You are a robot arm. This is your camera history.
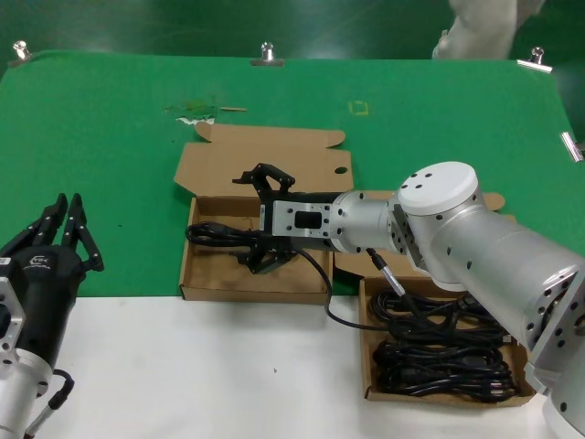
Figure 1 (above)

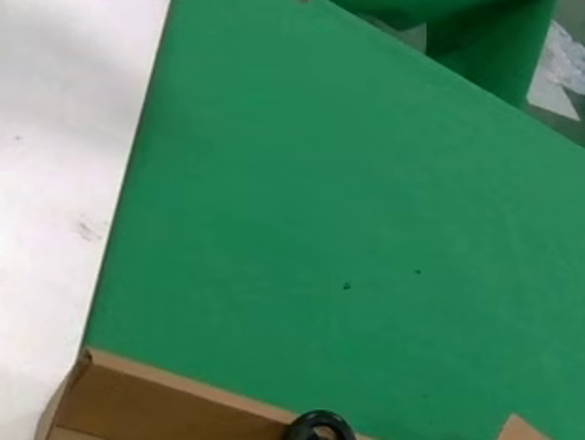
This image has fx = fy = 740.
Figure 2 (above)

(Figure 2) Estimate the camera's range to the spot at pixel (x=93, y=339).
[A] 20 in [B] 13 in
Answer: [B]
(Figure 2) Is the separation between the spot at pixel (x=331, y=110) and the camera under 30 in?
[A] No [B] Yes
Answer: [B]
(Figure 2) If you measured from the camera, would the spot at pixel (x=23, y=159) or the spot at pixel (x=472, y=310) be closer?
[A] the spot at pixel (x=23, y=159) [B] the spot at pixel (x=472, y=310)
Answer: [A]
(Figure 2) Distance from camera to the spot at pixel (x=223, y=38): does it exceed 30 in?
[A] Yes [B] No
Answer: [B]
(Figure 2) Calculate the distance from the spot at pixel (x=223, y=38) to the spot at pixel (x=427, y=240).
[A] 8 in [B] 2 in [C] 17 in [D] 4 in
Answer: [A]
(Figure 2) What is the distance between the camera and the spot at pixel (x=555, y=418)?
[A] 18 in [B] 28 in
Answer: [A]
